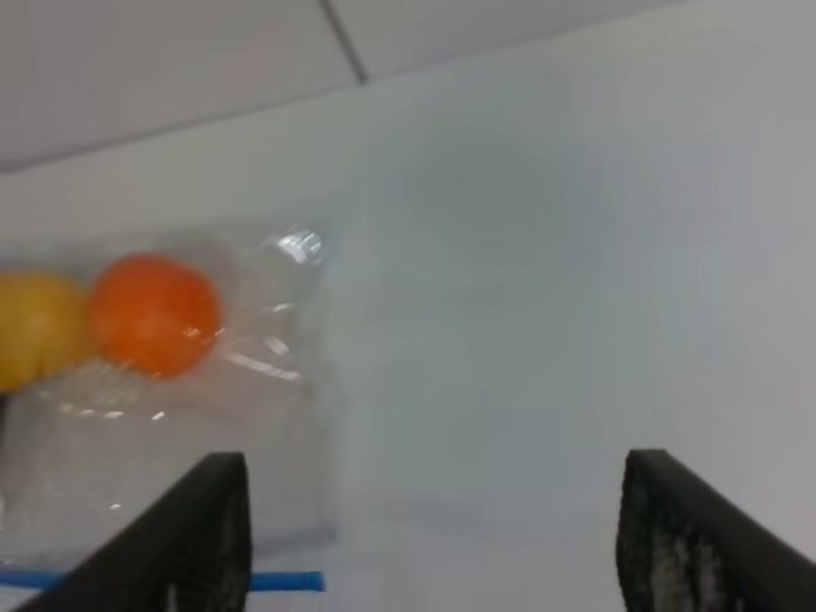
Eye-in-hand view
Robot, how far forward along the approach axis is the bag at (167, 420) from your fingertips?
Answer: 309mm
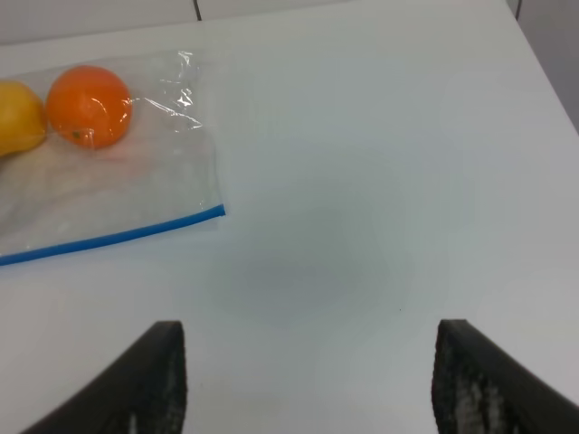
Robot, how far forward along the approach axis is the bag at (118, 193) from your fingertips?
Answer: 366mm
